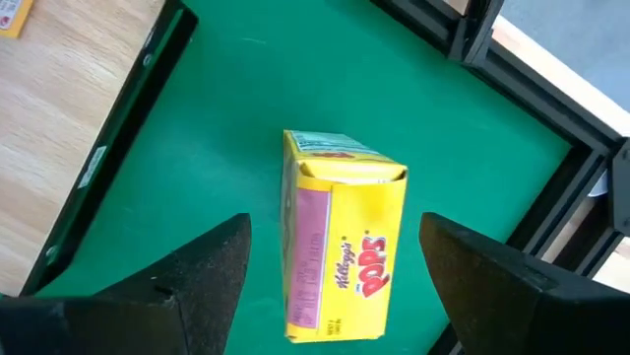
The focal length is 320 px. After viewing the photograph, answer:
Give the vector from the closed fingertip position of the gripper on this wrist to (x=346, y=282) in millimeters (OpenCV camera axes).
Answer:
(2, 20, 8)

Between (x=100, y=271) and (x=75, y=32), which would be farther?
(x=100, y=271)

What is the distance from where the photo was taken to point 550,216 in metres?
0.25

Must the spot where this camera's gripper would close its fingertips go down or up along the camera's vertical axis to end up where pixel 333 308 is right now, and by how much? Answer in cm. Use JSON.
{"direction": "down", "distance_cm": 3.1}

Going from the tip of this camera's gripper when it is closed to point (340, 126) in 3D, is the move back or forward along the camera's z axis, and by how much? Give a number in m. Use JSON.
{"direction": "forward", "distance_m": 0.122}

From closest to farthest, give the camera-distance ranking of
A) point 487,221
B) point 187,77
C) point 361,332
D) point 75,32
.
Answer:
1. point 361,332
2. point 75,32
3. point 187,77
4. point 487,221

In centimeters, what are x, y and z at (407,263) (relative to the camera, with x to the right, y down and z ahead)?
(7.6, 7.1, 26.0)

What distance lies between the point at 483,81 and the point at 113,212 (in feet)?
0.93

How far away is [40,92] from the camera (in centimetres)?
16.8

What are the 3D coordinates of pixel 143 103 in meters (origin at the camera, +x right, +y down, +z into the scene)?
(-0.107, -0.046, 0.201)

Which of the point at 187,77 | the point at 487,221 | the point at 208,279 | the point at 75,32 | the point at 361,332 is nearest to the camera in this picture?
the point at 208,279

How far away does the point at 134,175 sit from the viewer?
0.733ft

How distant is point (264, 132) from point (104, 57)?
0.331 feet

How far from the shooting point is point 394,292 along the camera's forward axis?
0.27 m

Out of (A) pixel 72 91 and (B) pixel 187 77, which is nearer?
(A) pixel 72 91

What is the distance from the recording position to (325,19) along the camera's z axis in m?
0.21

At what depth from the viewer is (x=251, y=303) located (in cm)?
25.5

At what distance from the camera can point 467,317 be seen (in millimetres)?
81

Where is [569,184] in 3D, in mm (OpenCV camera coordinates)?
(200, 7, 247)

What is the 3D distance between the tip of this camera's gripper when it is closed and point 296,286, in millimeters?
28

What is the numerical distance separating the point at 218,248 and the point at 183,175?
0.543 ft

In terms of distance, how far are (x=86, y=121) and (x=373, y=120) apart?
0.18 meters

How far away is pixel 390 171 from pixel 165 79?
0.17m

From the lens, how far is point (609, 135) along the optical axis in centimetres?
24.0

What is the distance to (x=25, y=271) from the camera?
187 mm

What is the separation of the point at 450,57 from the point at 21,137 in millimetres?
260
